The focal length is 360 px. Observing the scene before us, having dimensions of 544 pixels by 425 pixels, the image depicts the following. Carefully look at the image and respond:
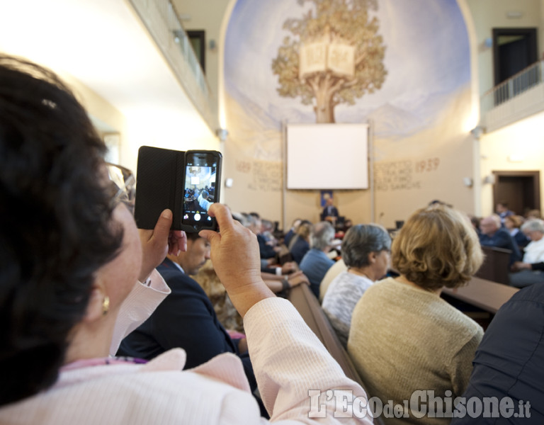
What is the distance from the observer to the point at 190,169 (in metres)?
0.89

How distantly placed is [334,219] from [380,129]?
418 cm

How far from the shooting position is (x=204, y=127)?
908 centimetres

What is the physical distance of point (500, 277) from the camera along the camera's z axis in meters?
4.63

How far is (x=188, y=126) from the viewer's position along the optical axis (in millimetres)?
8734

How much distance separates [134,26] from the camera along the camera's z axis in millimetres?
4176

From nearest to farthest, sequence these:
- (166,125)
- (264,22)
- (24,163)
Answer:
(24,163) < (166,125) < (264,22)

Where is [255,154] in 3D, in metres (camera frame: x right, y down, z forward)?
(-0.61, -2.11, 13.11)

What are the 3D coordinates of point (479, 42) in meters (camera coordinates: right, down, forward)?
(6.56, -5.37, 11.31)

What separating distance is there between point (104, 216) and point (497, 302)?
2.72 m

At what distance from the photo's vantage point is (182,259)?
200 cm

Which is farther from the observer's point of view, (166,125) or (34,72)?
(166,125)

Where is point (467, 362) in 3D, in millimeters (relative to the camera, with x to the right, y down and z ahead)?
(705, 539, 1291)

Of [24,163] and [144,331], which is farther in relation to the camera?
[144,331]

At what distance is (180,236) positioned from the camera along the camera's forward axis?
1.02 meters

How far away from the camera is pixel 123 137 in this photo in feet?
23.3

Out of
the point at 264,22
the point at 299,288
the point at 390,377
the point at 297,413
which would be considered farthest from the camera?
the point at 264,22

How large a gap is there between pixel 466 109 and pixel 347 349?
11645 mm

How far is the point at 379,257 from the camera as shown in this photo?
7.85ft

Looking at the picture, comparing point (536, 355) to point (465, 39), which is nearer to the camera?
point (536, 355)

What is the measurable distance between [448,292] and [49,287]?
10.8 ft

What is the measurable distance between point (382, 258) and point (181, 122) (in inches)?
274

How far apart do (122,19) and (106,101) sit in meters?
2.81
